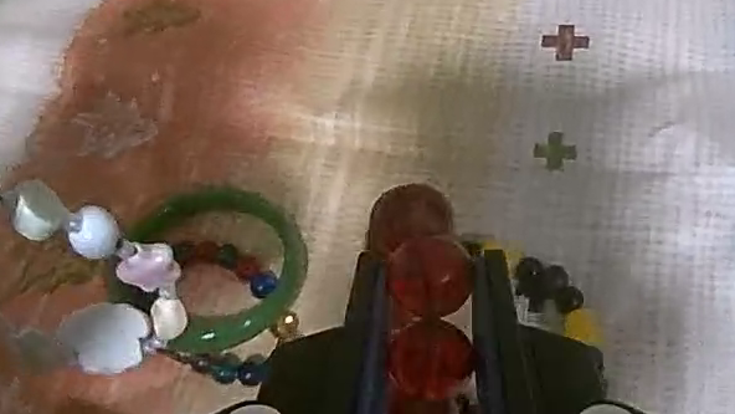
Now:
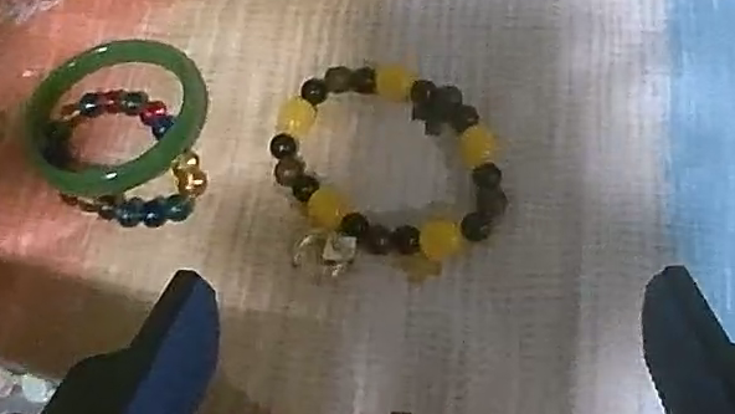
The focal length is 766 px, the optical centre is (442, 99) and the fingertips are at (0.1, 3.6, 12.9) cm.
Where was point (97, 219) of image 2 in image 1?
[190, 372]
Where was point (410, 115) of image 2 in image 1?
[514, 290]
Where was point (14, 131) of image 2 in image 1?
[102, 272]
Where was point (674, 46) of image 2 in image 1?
out of view
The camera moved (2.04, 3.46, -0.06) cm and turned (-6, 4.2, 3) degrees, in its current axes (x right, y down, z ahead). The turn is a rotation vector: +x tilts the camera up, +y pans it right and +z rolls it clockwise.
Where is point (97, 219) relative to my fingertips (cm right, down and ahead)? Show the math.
In image 1: (190, 372)
Lens distortion: too large to triangulate
Depth ≈ 25.7 cm
Right of the camera ≈ -12.6 cm
Down from the camera ≈ 4.4 cm
From the fingertips = (right, down, depth) - fingertips = (-12.6, 4.4, 25.7) - (0.1, 3.6, 12.9) = (-12.7, 0.8, 12.8) cm
Between the fingers? no
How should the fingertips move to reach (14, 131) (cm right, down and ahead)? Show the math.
In image 1: (102, 272)
Lens distortion: too large to triangulate
Depth ≈ 27.4 cm
Right of the camera ≈ -17.3 cm
Down from the camera ≈ 1.3 cm
From the fingertips = (right, down, depth) - fingertips = (-17.3, 1.3, 27.4) - (0.1, 3.6, 12.9) = (-17.4, -2.3, 14.5) cm
Between the fingers? no
